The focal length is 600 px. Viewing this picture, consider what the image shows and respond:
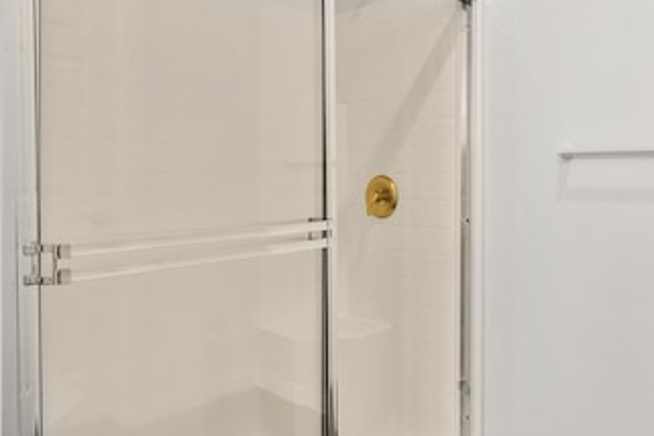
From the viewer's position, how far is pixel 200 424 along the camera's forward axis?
137 cm

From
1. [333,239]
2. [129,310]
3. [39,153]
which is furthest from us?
[333,239]

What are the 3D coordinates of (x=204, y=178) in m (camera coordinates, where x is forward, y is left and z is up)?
(1.29, 0.24, 0.08)

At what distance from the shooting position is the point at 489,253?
186 centimetres

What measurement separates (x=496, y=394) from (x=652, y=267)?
0.65 meters

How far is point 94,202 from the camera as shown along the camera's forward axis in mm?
1122

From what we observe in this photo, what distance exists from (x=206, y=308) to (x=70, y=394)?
1.02 feet

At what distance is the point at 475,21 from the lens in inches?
71.1

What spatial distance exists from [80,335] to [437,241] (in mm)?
1082

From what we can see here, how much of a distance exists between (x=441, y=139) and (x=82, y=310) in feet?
3.71

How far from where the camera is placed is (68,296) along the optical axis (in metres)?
1.11

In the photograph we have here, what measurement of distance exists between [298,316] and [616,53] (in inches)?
42.4

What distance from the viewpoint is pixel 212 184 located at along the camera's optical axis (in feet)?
4.26

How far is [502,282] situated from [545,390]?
338mm

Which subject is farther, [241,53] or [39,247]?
[241,53]

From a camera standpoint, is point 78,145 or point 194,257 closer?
point 78,145

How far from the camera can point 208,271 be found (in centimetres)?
133

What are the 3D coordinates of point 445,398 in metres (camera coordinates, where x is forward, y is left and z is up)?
(1.90, -0.38, -0.57)

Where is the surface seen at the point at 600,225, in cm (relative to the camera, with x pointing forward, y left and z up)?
(158, -76, -2)

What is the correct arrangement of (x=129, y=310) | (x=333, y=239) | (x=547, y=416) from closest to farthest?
1. (x=129, y=310)
2. (x=333, y=239)
3. (x=547, y=416)

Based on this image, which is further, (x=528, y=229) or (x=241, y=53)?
(x=528, y=229)

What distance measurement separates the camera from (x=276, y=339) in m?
1.46

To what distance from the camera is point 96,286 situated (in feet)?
3.79
